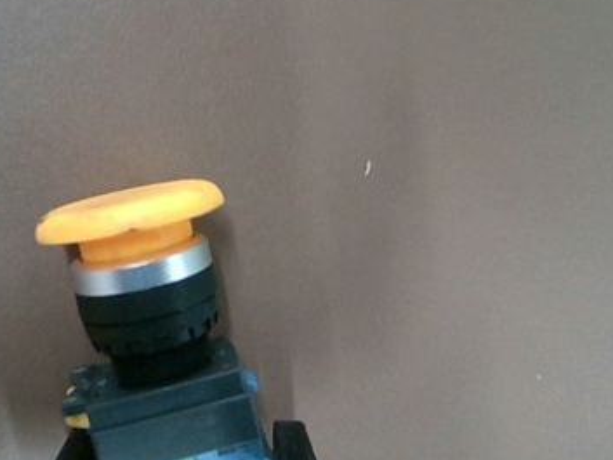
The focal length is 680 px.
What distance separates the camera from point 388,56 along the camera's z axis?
0.17m

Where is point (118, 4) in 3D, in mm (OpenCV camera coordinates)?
(-44, -52, 150)

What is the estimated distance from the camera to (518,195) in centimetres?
19.0

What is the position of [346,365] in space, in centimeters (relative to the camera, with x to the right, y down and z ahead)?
(1.0, 3.4, 17.4)

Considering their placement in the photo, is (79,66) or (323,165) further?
(323,165)

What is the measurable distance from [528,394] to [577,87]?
3.41 inches

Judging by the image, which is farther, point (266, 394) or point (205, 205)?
point (266, 394)

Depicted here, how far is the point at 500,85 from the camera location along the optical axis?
187 mm

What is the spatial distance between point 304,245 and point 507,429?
0.256 ft

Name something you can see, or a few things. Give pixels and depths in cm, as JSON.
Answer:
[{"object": "yellow button", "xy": [134, 217], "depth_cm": 12.1}]

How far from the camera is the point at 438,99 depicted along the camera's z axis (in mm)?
180

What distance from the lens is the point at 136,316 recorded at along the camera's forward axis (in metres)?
0.13

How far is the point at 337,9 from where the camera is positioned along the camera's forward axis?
170mm

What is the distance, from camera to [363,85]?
17.3 centimetres

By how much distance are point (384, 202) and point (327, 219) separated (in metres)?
0.02

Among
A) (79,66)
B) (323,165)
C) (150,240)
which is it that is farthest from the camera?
(323,165)

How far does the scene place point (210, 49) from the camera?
15.9cm

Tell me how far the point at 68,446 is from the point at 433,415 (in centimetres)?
9.4
